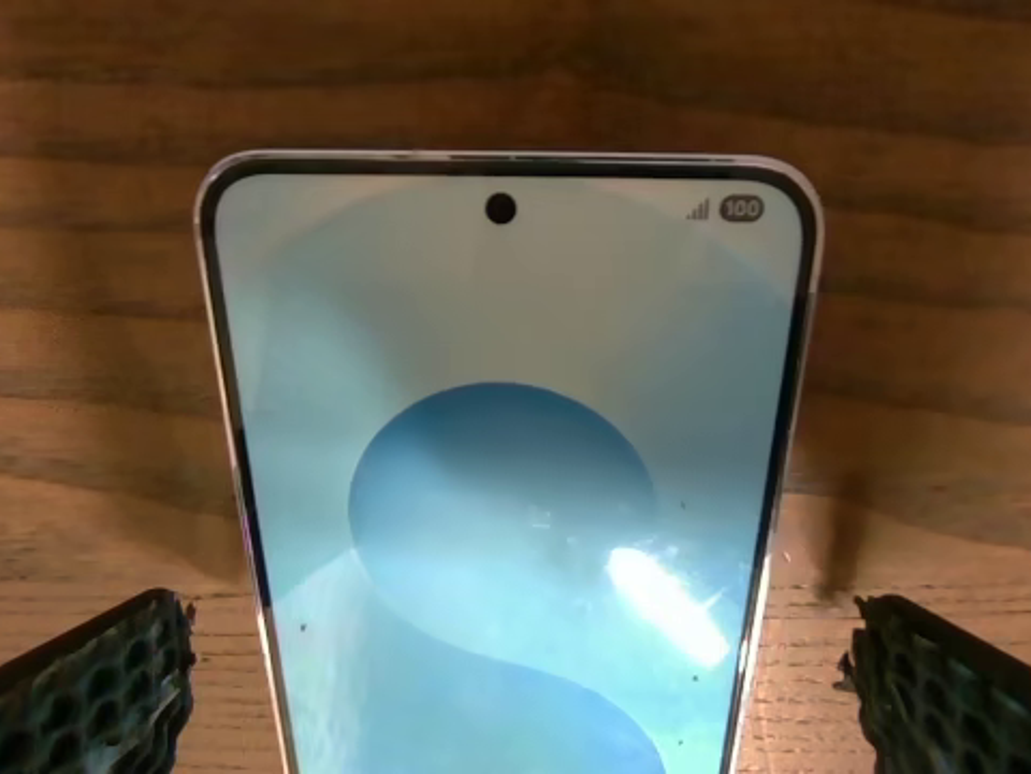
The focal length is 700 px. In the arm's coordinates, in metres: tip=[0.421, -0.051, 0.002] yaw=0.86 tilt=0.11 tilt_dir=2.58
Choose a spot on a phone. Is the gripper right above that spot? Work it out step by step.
Phone: pixel (510, 321)
Going straight down, the gripper lands at: (512, 626)
Gap right in the picture: about -0.001 m
Gap up in the picture: about 0.044 m
Picture right, in the arm's axes = (cos(yaw), sin(yaw)) = (cos(0.86), sin(0.86)) = (0.652, 0.758)
Picture up, in the arm's axes = (-sin(yaw), cos(yaw)) = (-0.758, 0.652)
Move = gap right * picture right + gap up * picture up = -0.001 * (0.652, 0.758) + 0.044 * (-0.758, 0.652) = (-0.034, 0.028) m
New position = tip + move = (0.421, -0.051) + (-0.034, 0.028) = (0.387, -0.023) m
Length of the move = sqrt((-0.034)^2 + 0.028^2) = 0.044 m
Lined up (within 0.02 m)? 0.044 >= 0.02, so no
